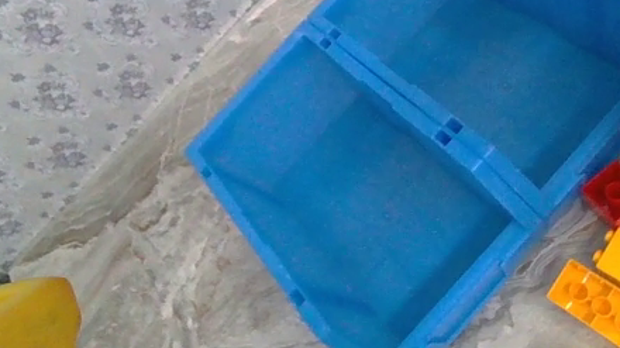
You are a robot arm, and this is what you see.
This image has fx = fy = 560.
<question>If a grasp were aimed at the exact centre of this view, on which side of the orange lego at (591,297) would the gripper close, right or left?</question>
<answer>left</answer>
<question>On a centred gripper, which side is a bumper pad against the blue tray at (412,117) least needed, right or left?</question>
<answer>left</answer>
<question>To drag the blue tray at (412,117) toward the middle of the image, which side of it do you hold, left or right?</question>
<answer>left</answer>
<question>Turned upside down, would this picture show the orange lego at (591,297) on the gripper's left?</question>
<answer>yes</answer>
